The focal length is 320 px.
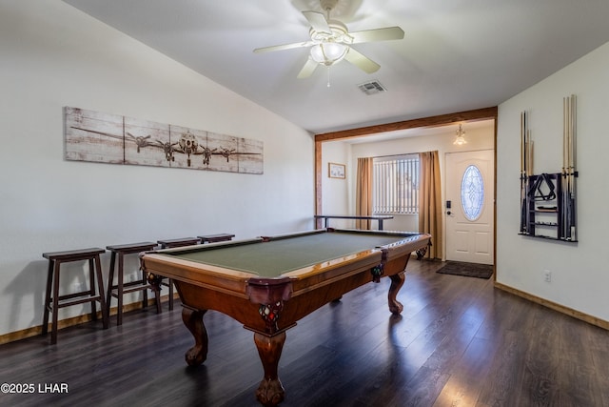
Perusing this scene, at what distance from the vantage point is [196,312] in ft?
7.01

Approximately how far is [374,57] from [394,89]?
2.40 feet

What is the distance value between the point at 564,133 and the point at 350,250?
97.8 inches

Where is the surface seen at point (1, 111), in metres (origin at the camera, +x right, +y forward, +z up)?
(-2.45, 2.57, 0.74)

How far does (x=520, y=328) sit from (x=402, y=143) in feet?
13.9

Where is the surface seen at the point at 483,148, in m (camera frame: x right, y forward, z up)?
(3.05, 5.39, 0.94)

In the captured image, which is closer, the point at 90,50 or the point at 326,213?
the point at 90,50

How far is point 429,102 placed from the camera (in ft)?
13.3

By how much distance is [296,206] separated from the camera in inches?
212

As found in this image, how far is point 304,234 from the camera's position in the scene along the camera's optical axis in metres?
3.35

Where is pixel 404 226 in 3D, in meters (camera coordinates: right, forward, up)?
(2.01, 6.34, -0.46)

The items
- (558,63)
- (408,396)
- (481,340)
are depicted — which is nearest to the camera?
(408,396)

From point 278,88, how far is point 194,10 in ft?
4.78

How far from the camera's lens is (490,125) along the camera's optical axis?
5262 mm

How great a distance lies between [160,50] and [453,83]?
3.26 meters

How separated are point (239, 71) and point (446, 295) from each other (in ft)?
11.8

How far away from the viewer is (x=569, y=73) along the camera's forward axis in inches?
118

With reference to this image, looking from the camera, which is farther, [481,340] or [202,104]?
[202,104]

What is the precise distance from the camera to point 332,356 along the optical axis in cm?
229

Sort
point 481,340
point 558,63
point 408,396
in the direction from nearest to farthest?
point 408,396, point 481,340, point 558,63

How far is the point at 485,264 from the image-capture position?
5398mm

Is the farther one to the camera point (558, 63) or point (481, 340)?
point (558, 63)

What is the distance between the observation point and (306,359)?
225cm
